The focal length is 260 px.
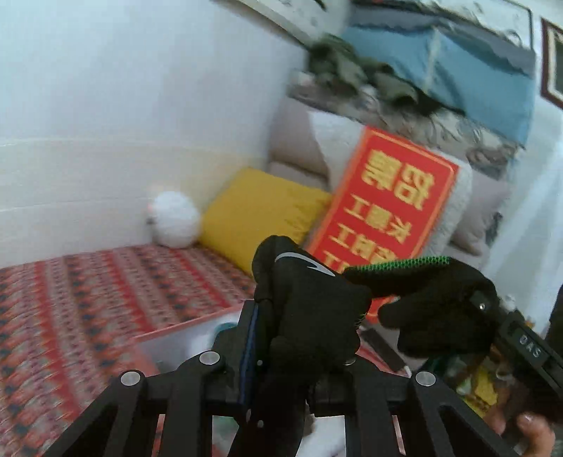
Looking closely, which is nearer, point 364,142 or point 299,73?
point 364,142

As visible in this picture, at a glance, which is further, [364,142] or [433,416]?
[364,142]

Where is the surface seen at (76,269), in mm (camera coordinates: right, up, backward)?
(-519, -84, -503)

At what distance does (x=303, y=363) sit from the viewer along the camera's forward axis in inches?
2.83

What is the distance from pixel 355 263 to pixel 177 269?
1.676 feet

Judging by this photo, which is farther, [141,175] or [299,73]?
[299,73]

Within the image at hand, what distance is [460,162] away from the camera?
62.2 cm

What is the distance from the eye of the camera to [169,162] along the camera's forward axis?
73.8 cm

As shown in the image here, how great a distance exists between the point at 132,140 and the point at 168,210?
0.777 feet

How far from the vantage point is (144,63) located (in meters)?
0.521

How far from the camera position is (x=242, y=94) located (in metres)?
0.826

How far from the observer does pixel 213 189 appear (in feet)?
3.022

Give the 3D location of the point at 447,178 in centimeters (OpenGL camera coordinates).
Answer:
(44.7, 15.6, -61.2)

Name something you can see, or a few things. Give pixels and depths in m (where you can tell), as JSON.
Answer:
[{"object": "matching black glove", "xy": [432, 291]}, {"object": "white fluffy ball", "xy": [174, 223], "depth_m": 0.739}, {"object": "red patterned bedspread", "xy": [88, 299], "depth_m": 0.447}, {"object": "pink-rimmed white container", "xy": [183, 328], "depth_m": 0.375}, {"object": "yellow cushion", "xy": [260, 218], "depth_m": 0.832}]

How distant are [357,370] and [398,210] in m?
0.703

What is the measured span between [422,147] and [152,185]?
803 millimetres

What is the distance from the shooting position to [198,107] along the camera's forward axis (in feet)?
2.380

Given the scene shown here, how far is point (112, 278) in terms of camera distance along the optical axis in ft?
1.774
